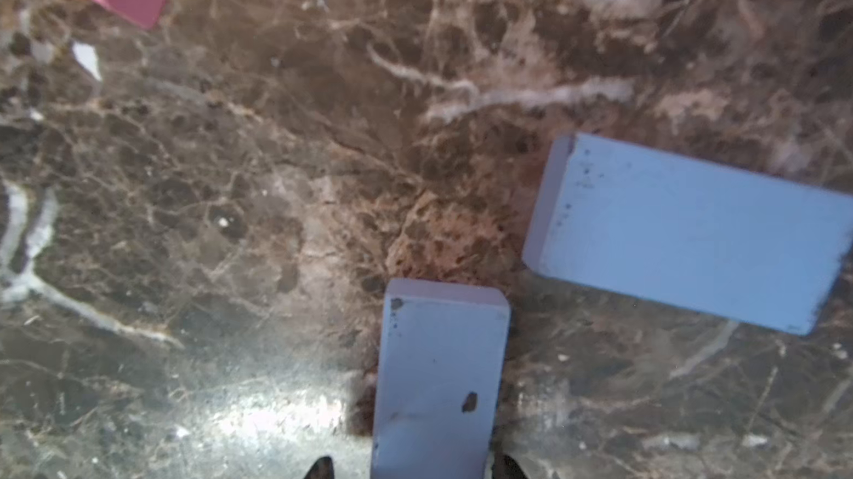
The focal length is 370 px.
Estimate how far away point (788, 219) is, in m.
0.075
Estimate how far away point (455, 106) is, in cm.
8.7
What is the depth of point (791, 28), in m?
0.080
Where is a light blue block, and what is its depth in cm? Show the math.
Position in the image: (437, 410)
Edge pixels: (375, 402), (494, 417)
Apparent size = √((494 − 375)² + (417 − 402)²) = 120 px
Physical size ≈ 2.8 cm
Distance from the camera = focal length × physical size / apparent size = 370 × 2.8 / 120 = 8.6 cm
